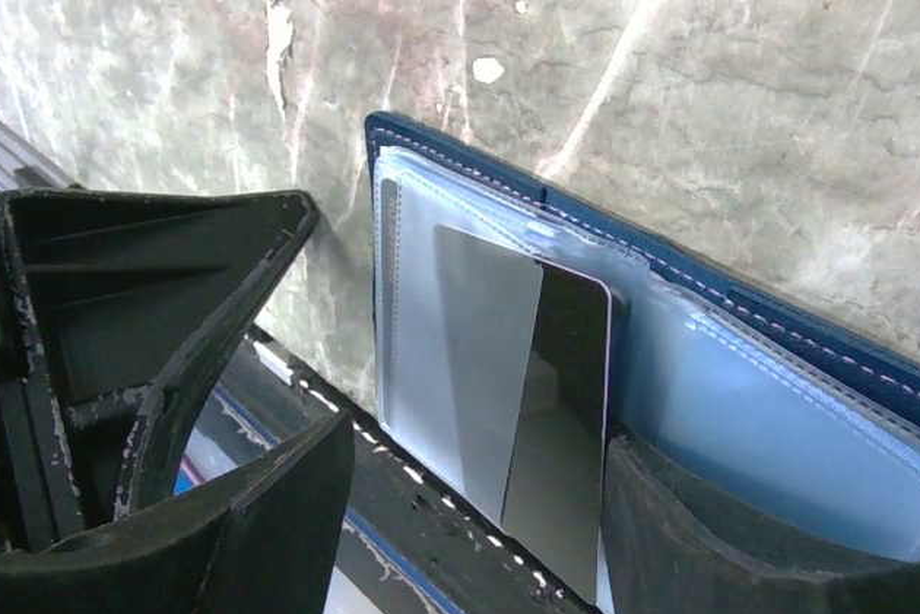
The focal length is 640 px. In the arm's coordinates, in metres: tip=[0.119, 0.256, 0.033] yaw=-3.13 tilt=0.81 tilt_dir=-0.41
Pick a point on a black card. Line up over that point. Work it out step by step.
Black card: pixel (551, 424)
Going straight down, the gripper lands at: (516, 397)
Offset right in the image ≈ 0.011 m
Offset up in the image ≈ -0.002 m
Image right, in the arm's axes = (cos(yaw), sin(yaw)) = (cos(-3.13), sin(-3.13)) = (-1.000, -0.012)
Image up, in the arm's axes = (-sin(yaw), cos(yaw)) = (0.012, -1.000)
Move = offset right * image right + offset up * image up = 0.011 * (-1.000, -0.012) + (-0.002) * (0.012, -1.000) = (-0.011, 0.002) m
Goal = tip + move = (0.119, 0.256) + (-0.011, 0.002) = (0.108, 0.258) m
Length of the move = sqrt((-0.011)^2 + 0.002^2) = 0.011 m
Lined up already (within 0.02 m)? 0.011 < 0.02, so yes
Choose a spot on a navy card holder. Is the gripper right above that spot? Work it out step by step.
Navy card holder: pixel (887, 396)
Going straight down, the gripper lands at: (516, 397)
Offset right in the image ≈ 0.073 m
Offset up in the image ≈ 0.033 m
Image right, in the arm's axes = (cos(yaw), sin(yaw)) = (cos(-3.13), sin(-3.13)) = (-1.000, -0.012)
Image up, in the arm's axes = (-sin(yaw), cos(yaw)) = (0.012, -1.000)
Move = offset right * image right + offset up * image up = 0.073 * (-1.000, -0.012) + 0.033 * (0.012, -1.000) = (-0.073, -0.034) m
Goal = tip + move = (0.119, 0.256) + (-0.073, -0.034) = (0.046, 0.222) m
Length of the move = sqrt((-0.073)^2 + (-0.034)^2) = 0.081 m
Lined up (within 0.02 m)? 0.081 >= 0.02, so no
